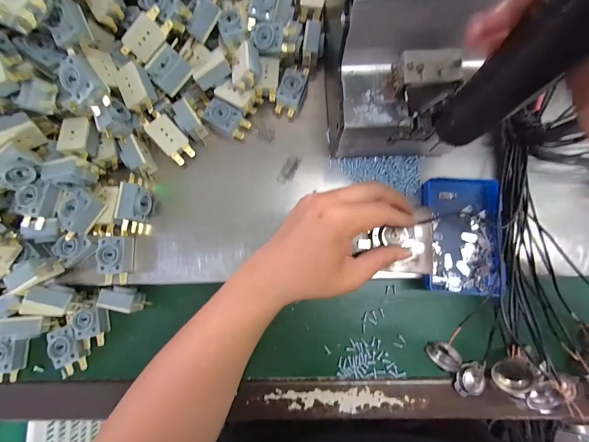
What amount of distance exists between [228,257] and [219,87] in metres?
0.182

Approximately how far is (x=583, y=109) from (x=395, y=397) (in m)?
0.284

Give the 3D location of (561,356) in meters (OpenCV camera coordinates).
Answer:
(0.280, 0.142, 0.297)

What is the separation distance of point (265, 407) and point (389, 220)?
0.227 metres

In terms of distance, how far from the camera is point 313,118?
1.052 ft

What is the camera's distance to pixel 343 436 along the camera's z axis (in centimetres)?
31.2

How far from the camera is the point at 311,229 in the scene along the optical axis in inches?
8.66

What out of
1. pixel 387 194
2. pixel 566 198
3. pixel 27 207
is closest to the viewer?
pixel 387 194

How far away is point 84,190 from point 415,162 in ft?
1.106

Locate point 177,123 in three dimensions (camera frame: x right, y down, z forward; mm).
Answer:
(-123, -103, 290)

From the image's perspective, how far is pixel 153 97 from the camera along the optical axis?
0.914 feet

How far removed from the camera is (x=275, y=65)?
0.299 metres

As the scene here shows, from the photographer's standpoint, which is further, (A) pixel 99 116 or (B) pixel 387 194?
(A) pixel 99 116

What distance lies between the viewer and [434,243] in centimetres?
28.3

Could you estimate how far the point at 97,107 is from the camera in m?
0.263

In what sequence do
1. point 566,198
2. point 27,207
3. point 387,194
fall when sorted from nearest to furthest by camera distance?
point 387,194 < point 27,207 < point 566,198

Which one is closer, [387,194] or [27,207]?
[387,194]

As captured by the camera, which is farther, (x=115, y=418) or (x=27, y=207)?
(x=27, y=207)

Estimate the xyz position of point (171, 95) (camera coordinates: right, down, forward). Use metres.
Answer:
(-0.127, -0.130, 0.283)

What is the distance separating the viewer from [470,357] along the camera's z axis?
29.0 cm

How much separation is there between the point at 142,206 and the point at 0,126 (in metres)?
0.140

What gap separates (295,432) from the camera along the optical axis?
31.7cm
